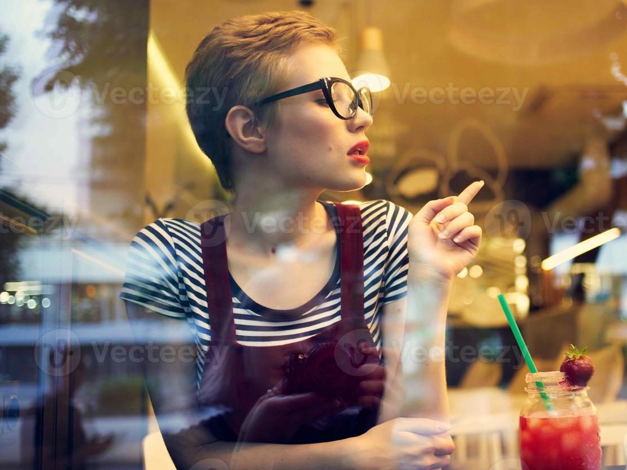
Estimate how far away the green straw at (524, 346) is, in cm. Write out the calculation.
Endpoints: (499, 293), (550, 410)
Real size ≈ 18.7 cm
Size in pixels = √((550 - 499)² + (410 - 293)²) = 128 px
Focal length ≈ 640 px
Depth = focal length · real size / size in pixels = 640 · 18.7 / 128 = 93.5 cm
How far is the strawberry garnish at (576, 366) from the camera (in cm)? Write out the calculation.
Endpoints: (574, 345), (574, 386)
Real size ≈ 5.4 cm
Size in pixels = 386 - 345 = 41 px
Depth = focal length · real size / size in pixels = 640 · 5.4 / 41 = 84.3 cm
